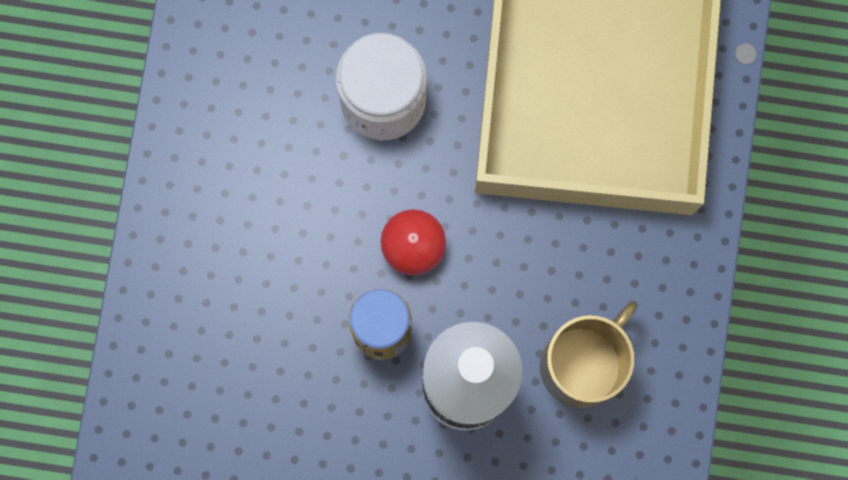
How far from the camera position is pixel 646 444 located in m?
1.87

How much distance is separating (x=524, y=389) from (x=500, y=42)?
361 mm

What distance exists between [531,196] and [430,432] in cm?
26.1

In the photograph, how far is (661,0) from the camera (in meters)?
1.93

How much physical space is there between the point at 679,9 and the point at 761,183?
96.1 cm

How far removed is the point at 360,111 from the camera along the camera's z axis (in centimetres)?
180.4

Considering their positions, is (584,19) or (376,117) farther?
(584,19)

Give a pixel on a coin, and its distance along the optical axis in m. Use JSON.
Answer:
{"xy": [745, 53], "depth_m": 1.922}

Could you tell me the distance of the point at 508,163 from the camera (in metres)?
1.90

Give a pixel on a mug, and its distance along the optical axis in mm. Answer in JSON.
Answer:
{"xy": [588, 359], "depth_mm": 1875}

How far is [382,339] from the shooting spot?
175.6 centimetres

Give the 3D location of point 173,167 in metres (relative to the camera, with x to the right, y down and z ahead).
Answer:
(-0.258, -0.075, 1.904)

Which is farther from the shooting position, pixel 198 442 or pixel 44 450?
pixel 44 450

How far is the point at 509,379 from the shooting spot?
5.322 feet

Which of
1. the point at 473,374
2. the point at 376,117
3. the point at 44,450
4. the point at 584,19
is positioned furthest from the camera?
the point at 44,450

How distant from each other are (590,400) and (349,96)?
1.226 ft

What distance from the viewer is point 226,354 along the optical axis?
187.8cm

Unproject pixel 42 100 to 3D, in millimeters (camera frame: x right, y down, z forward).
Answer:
(-589, -215, 2853)

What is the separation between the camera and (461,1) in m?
1.93
